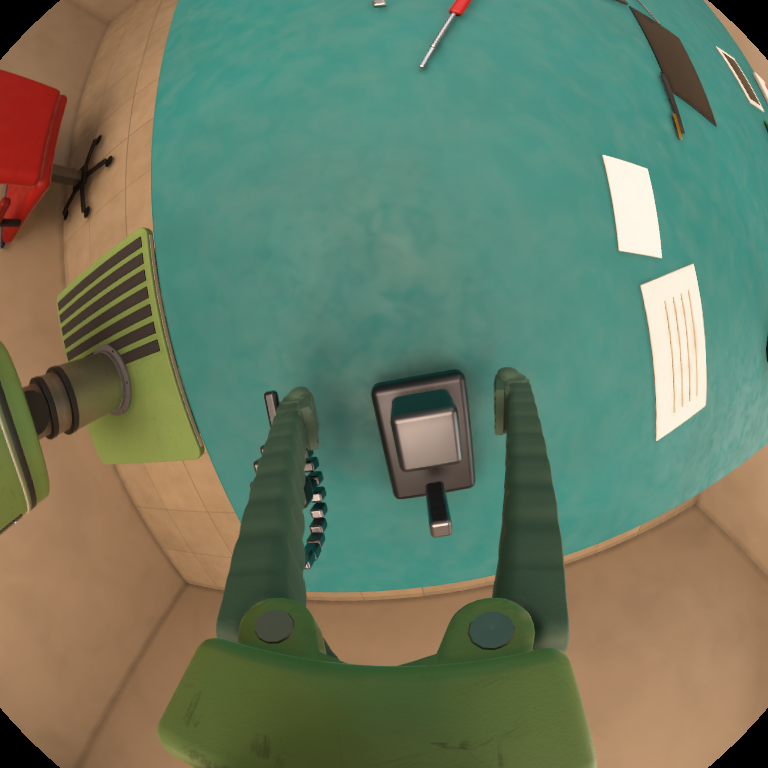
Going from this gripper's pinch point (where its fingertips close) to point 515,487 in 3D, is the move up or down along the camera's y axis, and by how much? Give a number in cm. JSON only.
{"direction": "down", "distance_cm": 2.2}

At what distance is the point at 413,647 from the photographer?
3.575ft

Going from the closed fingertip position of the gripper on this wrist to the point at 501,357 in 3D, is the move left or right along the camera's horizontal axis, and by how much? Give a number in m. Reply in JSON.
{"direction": "right", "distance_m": 0.102}

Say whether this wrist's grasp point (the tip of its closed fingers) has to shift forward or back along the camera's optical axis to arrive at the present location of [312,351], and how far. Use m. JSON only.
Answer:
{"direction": "forward", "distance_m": 0.063}

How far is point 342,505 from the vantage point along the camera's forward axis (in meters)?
0.345

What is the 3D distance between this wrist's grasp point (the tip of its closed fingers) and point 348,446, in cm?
11.8

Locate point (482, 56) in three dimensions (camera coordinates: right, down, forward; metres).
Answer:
(0.114, -0.379, 0.187)

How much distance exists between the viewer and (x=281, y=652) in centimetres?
4.1

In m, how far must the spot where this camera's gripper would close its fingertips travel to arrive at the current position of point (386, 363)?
0.072

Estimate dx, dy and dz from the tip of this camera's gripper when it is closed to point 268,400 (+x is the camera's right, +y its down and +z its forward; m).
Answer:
(-0.102, -0.001, -0.018)

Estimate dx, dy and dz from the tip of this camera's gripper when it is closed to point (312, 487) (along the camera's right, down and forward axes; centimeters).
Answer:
(-7.8, 7.7, 1.8)

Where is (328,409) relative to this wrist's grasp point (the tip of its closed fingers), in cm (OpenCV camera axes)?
(-7.3, 1.3, 7.9)

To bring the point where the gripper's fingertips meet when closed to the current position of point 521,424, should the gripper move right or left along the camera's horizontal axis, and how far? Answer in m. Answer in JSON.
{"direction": "right", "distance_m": 0.051}

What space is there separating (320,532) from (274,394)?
0.428 ft

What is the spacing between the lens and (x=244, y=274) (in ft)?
0.908

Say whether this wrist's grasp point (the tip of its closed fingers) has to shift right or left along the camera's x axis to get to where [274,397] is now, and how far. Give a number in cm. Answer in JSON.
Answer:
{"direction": "left", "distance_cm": 9.7}

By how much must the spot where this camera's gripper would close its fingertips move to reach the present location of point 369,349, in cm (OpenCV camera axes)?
(-3.0, -4.7, 5.9)

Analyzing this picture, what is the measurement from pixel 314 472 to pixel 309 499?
5.8 centimetres

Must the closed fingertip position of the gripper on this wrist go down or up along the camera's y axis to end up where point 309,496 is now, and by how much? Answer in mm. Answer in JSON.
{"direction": "down", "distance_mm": 73}
